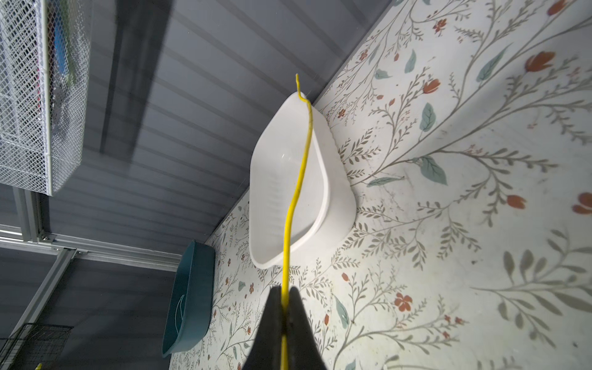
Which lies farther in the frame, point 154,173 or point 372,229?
point 154,173

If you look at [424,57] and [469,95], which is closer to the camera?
[469,95]

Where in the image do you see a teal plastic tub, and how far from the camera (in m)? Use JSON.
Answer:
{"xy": [190, 288], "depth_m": 0.490}

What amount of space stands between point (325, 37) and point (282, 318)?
41.6 centimetres

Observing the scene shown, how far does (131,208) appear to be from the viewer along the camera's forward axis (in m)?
0.625

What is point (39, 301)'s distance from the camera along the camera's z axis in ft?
1.886

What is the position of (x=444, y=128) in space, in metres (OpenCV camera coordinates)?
(0.150, -0.046, 0.195)

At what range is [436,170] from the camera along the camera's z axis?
0.189 m

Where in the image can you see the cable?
[301,179]

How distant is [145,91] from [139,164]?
19.4 centimetres

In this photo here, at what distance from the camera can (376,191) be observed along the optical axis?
23.4cm

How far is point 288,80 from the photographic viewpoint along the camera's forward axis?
41.6 cm

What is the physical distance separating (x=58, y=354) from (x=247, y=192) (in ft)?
2.099

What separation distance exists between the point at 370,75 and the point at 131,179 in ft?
1.962

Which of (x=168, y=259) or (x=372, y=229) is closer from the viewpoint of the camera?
(x=372, y=229)

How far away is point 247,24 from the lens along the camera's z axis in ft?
1.126

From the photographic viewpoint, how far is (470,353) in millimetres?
137

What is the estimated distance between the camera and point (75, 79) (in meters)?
0.302

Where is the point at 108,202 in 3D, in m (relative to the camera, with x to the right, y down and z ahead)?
(-0.504, 0.059, 0.594)
